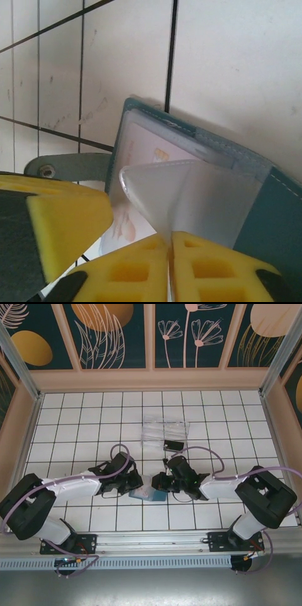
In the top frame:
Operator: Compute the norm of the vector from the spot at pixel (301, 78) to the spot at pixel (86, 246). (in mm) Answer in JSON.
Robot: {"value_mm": 108}
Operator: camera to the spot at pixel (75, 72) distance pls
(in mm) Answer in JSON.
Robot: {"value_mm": 211}
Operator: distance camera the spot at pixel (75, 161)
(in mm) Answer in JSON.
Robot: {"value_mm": 167}
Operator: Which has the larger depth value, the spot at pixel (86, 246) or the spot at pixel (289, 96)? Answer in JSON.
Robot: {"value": "spot at pixel (86, 246)"}
